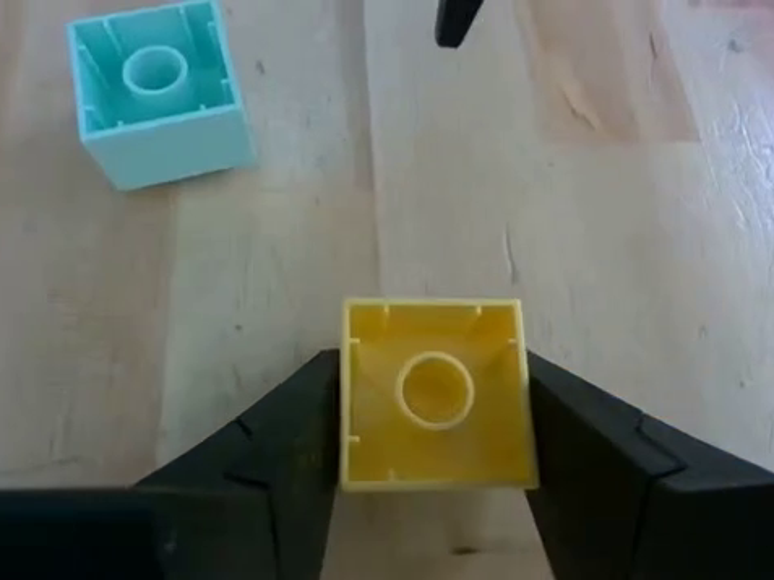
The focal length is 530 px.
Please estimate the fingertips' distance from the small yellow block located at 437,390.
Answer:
Roughly 15 millimeters.
